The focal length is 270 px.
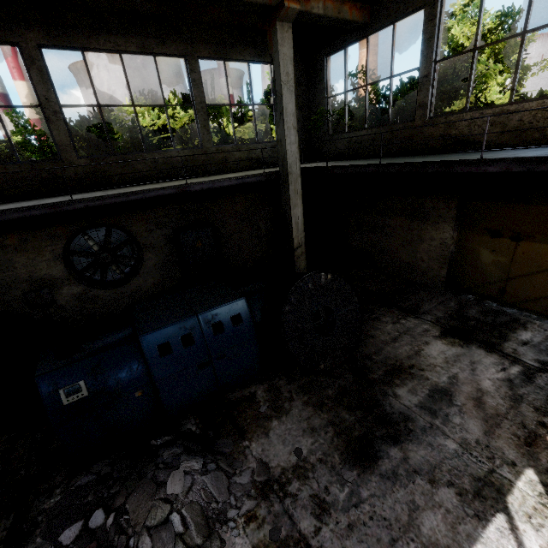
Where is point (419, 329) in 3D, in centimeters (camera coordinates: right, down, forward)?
(376, 143, 709)

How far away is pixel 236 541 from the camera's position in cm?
352

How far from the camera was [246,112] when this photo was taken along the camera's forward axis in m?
14.8

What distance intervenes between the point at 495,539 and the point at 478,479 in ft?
2.30

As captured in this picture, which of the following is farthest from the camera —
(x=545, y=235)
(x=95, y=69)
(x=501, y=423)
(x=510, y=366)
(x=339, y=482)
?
(x=95, y=69)

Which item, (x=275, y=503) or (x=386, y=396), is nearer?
(x=275, y=503)

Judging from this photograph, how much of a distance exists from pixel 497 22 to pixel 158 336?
1743cm

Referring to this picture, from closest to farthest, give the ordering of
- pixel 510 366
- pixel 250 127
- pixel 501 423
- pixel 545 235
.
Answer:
pixel 501 423 → pixel 510 366 → pixel 545 235 → pixel 250 127

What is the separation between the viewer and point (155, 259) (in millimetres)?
9695

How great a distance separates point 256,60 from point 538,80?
5669 cm

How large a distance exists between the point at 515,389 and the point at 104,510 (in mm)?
7140

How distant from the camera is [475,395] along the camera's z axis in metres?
5.13

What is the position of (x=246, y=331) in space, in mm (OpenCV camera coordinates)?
(-576, 1197, 5676)

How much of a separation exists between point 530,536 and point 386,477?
1.61 meters

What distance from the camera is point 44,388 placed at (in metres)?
4.21

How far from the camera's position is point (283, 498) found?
3902 mm

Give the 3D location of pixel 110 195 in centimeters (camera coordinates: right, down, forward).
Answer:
(-380, -182, 638)

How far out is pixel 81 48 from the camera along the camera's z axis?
7.26m

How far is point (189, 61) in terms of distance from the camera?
858 cm

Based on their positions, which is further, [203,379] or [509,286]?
[509,286]

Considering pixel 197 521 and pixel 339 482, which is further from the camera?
pixel 339 482

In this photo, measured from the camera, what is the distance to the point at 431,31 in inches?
276

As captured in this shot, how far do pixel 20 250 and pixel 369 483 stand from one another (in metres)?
9.99
